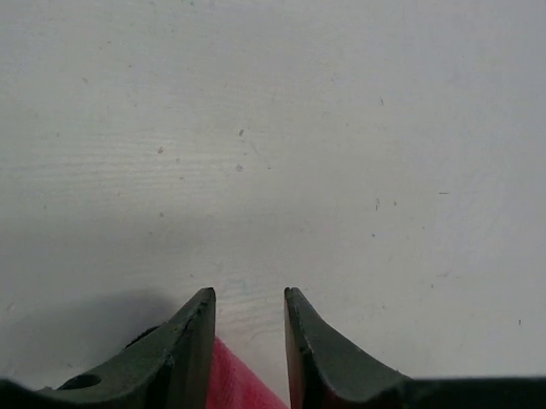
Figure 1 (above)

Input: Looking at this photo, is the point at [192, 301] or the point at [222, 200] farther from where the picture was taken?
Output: the point at [222, 200]
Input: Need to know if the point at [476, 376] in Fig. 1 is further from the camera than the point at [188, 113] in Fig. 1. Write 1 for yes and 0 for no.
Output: 1
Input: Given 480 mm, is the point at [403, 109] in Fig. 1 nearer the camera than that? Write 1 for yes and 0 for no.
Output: 1
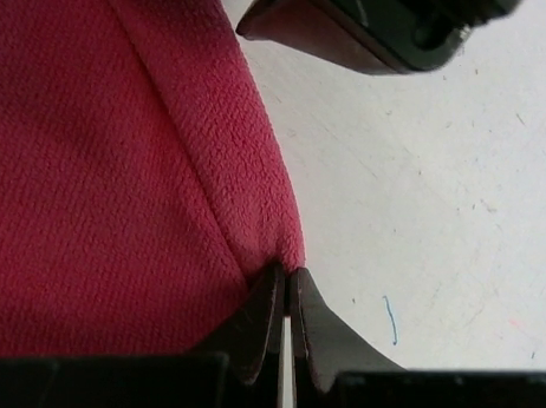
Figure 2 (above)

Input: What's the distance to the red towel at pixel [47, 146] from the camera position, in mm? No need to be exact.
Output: 123 mm
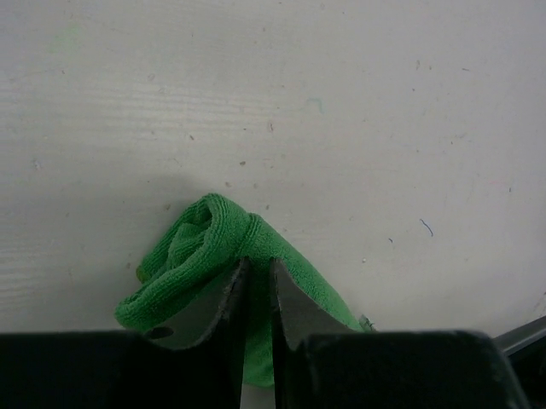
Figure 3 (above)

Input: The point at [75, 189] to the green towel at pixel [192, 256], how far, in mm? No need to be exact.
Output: 70 mm
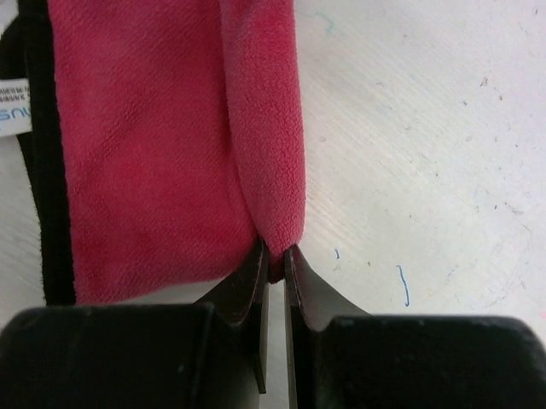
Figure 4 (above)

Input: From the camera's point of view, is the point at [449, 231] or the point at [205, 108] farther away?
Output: the point at [449, 231]
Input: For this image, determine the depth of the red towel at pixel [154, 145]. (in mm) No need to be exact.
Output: 157 mm
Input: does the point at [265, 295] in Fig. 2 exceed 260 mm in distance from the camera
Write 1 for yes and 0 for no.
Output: 0
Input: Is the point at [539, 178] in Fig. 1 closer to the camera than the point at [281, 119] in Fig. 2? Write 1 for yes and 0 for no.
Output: 0
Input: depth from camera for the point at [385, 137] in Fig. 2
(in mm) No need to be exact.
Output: 195 mm
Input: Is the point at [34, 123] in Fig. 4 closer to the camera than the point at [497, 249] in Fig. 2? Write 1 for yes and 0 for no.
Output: 1
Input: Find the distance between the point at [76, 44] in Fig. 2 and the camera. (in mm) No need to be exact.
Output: 126 mm
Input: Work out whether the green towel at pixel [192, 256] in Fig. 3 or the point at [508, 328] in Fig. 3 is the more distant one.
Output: the point at [508, 328] in Fig. 3
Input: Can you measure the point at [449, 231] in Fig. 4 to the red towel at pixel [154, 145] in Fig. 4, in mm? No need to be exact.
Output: 169 mm
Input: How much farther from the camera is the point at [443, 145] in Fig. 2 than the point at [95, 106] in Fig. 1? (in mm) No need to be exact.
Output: 32 mm
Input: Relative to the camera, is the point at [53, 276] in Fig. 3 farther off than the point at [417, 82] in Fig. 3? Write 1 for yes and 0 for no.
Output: 0
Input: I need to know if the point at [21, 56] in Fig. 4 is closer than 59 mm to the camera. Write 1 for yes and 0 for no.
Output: 0
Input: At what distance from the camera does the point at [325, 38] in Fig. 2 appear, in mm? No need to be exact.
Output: 80 mm
